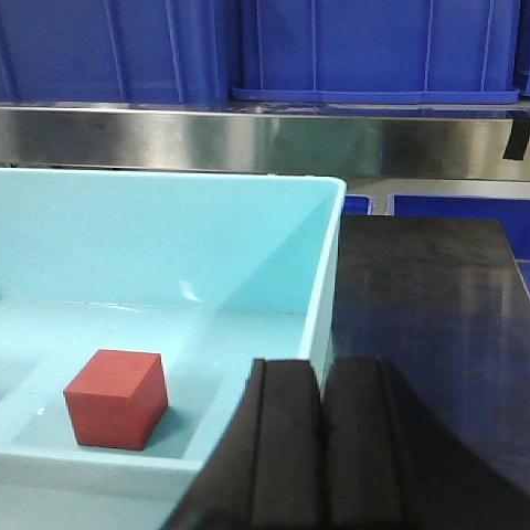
Operator: Edge to edge, how wide is the red cube at [116, 399], in inches? Round it.
Robot: 2
Operator: How distant is the red cube at [116, 399] from the light-teal bin at [320, 299], in inches? Round it.
Robot: 4
Operator: Say the depth of the light-teal bin at [320, 299]. Give it in inches. Round it.
Robot: 9
Operator: the depth at the red cube at [116, 399], in inches? Round it.
Robot: 10
